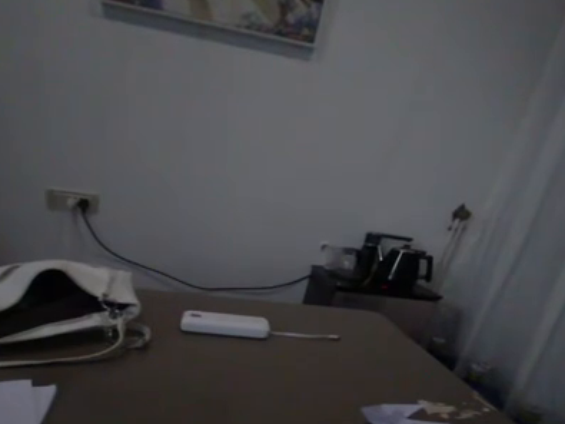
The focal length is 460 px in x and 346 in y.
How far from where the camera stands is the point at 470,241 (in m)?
1.688

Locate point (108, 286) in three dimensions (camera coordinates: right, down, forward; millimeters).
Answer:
(-260, 144, 670)

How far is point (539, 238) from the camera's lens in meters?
1.393

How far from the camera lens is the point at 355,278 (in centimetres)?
154.7

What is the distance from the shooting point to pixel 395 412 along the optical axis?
0.479 meters

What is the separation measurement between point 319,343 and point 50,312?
16.95 inches

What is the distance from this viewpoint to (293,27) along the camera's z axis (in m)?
1.542

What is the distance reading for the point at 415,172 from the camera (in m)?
1.681

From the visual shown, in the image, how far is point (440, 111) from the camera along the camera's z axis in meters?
1.662

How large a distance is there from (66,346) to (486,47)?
1.699 meters

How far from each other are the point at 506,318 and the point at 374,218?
63.3cm

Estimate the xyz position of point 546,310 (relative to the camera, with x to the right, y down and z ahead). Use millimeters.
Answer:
(762, 370, 1264)

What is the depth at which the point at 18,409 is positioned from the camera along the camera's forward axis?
0.391 meters

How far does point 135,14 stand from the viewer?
1.527 m

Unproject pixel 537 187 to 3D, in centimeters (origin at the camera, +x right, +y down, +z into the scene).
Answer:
(79.0, -8.8, 151.0)
